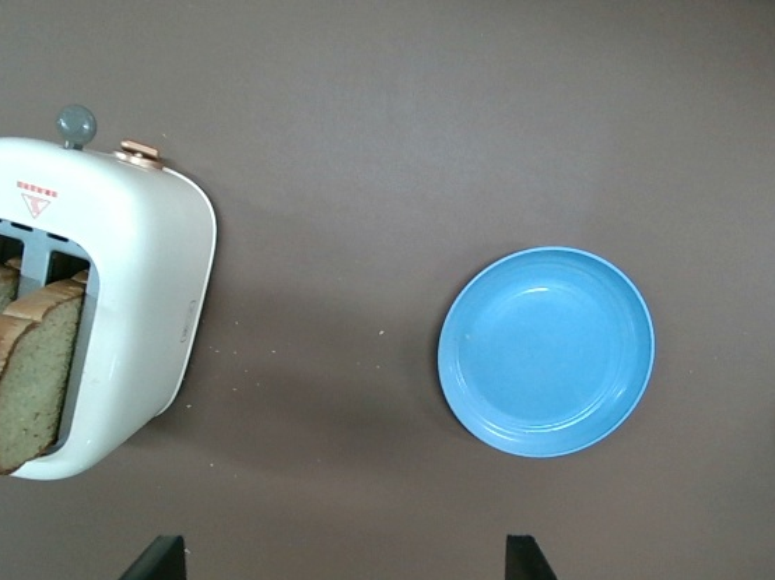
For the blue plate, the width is 20.0 cm.
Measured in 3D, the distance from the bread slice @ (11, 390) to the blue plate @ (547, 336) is 42.2 cm.
